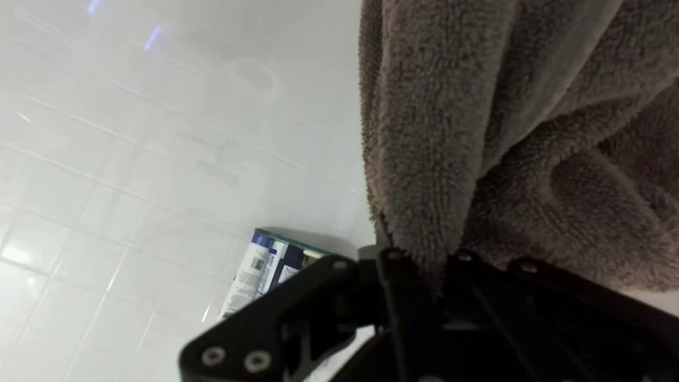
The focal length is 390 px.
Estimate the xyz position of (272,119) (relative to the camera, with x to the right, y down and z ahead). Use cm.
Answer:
(-17.2, -18.7, 98.8)

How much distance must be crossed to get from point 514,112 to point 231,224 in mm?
931

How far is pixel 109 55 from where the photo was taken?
88.3cm

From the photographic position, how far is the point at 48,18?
0.851 meters

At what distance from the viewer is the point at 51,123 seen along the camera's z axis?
865 millimetres

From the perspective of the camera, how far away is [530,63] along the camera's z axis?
12.4cm

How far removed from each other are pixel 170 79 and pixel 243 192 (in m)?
0.316

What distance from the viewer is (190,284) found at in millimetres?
973

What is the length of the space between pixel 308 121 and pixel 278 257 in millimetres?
364

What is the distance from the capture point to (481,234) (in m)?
0.155

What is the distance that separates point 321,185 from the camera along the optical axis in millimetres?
1044

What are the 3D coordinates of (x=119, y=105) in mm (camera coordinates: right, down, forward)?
(-510, -203, 897)

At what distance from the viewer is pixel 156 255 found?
94.6 cm

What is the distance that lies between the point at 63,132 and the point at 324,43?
636 millimetres

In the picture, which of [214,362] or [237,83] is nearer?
[214,362]

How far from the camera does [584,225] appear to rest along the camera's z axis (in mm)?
147

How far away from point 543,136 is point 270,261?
0.928 m

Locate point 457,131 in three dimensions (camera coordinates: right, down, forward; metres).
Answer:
(0.036, -0.019, 0.120)

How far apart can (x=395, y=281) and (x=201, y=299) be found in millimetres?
982

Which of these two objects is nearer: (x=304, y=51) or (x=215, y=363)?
(x=215, y=363)
